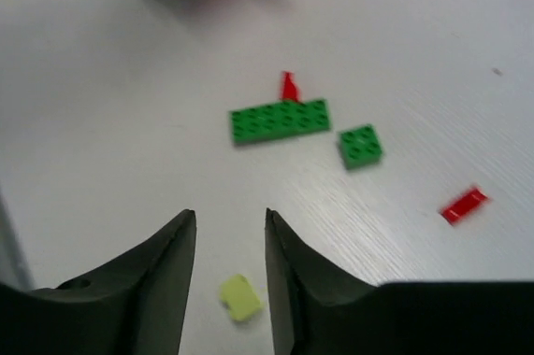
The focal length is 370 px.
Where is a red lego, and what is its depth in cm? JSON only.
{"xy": [472, 198], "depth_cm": 30.1}
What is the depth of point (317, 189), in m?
0.34
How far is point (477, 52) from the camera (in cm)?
35.3
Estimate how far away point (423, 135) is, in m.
0.34
